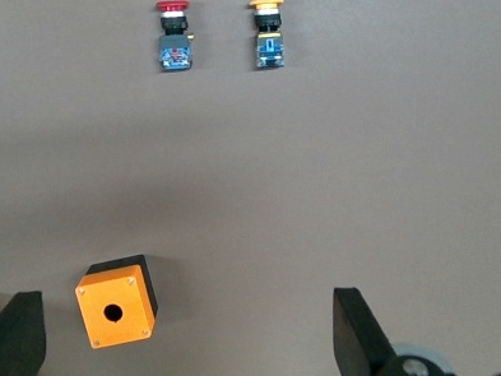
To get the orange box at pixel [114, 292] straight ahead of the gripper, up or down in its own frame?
Down.
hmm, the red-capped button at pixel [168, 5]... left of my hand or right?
Left.
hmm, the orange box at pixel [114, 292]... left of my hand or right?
Left.
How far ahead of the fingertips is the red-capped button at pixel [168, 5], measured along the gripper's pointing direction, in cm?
40.4 cm.
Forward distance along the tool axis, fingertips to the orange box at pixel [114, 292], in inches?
15.2 in.
